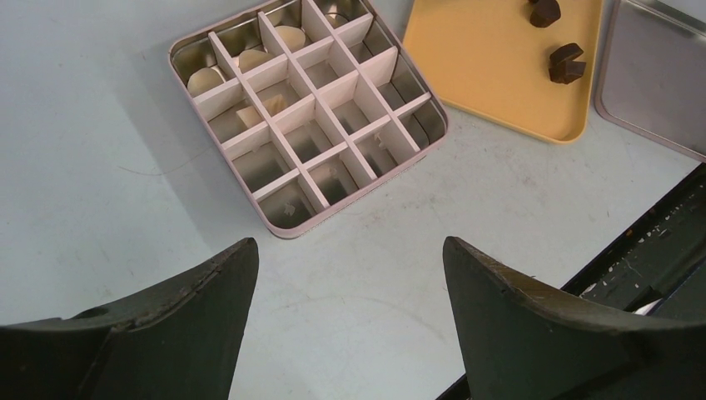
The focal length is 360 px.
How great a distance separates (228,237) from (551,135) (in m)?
0.355

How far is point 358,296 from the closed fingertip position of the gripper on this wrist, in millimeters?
191

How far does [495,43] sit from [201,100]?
0.324 m

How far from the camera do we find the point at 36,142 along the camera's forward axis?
1.003 feet

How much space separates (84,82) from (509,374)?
0.399 metres

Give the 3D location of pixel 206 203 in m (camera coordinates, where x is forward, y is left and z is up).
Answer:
(0.320, 0.133, -0.003)

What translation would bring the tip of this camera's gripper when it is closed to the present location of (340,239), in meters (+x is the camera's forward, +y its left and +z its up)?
(0.185, 0.012, -0.018)

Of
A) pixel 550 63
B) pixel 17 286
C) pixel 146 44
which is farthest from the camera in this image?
pixel 550 63

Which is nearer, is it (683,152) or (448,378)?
(448,378)

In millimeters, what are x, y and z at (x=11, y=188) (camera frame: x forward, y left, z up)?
(295, 287, 10)

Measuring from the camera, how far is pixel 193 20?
1.154 feet

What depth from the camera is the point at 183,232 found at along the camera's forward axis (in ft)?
1.022

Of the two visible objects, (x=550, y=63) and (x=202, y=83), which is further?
(x=550, y=63)

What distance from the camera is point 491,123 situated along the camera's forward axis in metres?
0.387

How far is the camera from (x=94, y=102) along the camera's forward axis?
1.051ft

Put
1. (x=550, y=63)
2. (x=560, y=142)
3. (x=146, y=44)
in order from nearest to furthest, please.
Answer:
(x=146, y=44)
(x=560, y=142)
(x=550, y=63)

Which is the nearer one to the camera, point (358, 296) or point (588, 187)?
point (358, 296)

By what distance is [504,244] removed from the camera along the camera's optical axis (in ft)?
1.187

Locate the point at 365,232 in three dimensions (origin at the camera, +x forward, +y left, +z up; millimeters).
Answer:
(340, -10, -30)

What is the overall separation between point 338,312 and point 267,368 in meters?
0.075

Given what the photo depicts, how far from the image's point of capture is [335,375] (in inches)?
12.22

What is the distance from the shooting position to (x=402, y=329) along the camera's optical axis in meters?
0.328

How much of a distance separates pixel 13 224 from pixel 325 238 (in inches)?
10.10

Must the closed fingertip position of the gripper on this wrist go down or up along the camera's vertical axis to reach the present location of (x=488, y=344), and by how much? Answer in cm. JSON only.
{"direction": "down", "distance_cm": 2.3}

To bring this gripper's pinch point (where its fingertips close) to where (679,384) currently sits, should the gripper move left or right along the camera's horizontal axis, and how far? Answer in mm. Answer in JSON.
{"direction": "right", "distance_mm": 44}

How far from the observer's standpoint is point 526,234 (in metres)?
0.368

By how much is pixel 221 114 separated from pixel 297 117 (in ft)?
0.253
